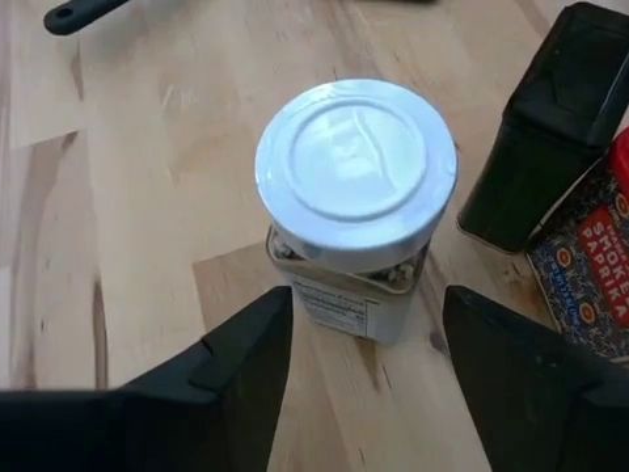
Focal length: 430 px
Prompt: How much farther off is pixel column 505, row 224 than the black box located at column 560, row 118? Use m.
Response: Seen from the camera, pixel column 505, row 224 lies further off than the black box located at column 560, row 118 by about 0.050 m.

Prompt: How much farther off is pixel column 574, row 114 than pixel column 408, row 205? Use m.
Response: Seen from the camera, pixel column 574, row 114 lies further off than pixel column 408, row 205 by about 0.036 m.

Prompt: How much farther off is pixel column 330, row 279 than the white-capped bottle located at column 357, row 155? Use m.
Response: Seen from the camera, pixel column 330, row 279 lies further off than the white-capped bottle located at column 357, row 155 by about 0.023 m.

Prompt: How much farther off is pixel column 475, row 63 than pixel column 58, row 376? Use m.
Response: Seen from the camera, pixel column 475, row 63 lies further off than pixel column 58, row 376 by about 0.043 m.

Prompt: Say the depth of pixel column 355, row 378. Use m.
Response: The z-distance from the camera to pixel column 355, row 378 is 0.176 m.

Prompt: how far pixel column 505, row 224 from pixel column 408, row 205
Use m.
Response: The straight-line distance between pixel column 505, row 224 and pixel column 408, row 205 is 0.105 m.

